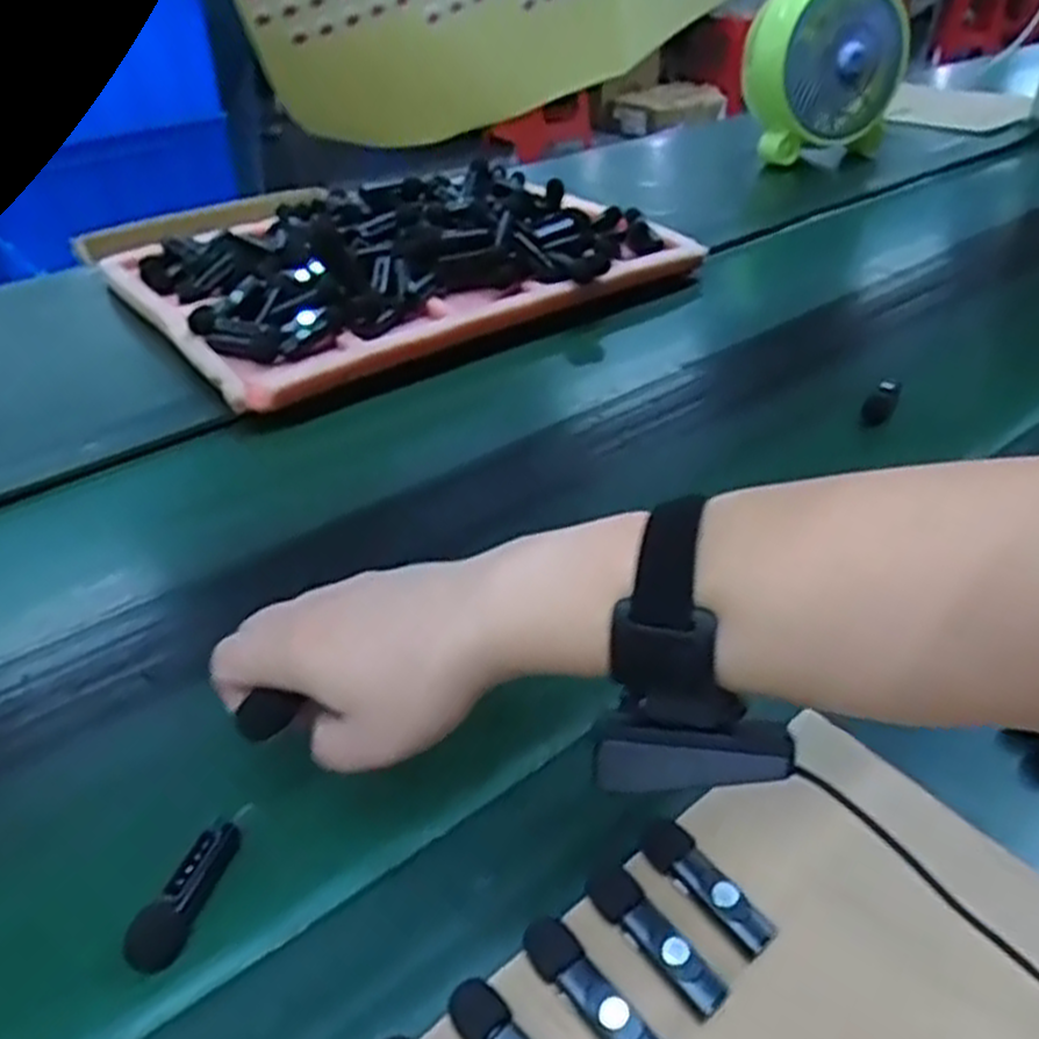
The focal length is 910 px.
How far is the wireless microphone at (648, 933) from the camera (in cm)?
35.2
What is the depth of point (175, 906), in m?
0.37
